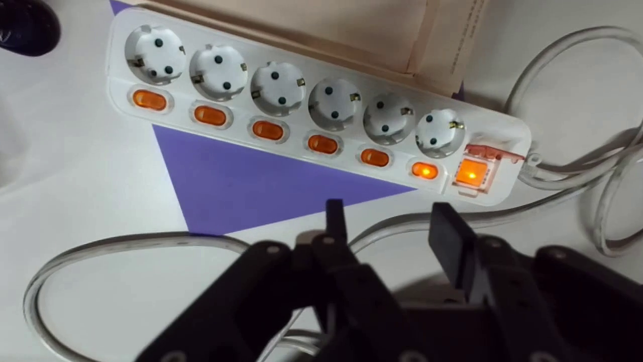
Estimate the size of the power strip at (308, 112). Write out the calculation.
Physical span ≈ 31.3 cm
Edges: (107, 54), (518, 174)
Apparent span = sqrt((518 - 107)^2 + (174 - 54)^2) = 428 px
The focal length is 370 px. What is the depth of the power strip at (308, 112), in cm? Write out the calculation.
Distance from the camera = focal length * physical span / apparent span = 370 * 31.3 / 428 = 27.1 cm
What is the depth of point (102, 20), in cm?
27.4
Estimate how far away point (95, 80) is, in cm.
28.5
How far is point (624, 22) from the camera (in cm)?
31.4
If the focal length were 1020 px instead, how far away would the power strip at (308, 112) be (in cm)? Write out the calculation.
Distance from the camera = focal length * physical span / apparent span = 1020 * 31.3 / 428 = 74.6 cm
